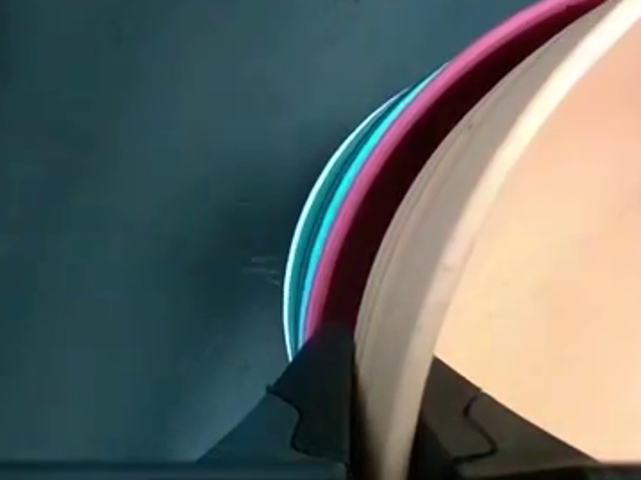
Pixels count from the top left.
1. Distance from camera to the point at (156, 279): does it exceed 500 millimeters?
No.
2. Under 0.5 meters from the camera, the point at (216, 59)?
Yes.
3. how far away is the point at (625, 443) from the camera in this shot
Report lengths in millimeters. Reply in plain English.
The point at (625, 443) appears at a camera distance of 132 millimeters.
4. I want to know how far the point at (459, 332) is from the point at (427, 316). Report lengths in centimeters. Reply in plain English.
Measured in 3D, the distance from the point at (459, 332) to the point at (427, 316) is 4.4 centimeters.
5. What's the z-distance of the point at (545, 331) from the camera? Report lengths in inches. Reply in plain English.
In camera coordinates, the point at (545, 331) has a depth of 4.7 inches.
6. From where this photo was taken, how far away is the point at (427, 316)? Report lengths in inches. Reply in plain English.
The camera sees the point at (427, 316) at a depth of 2.7 inches.
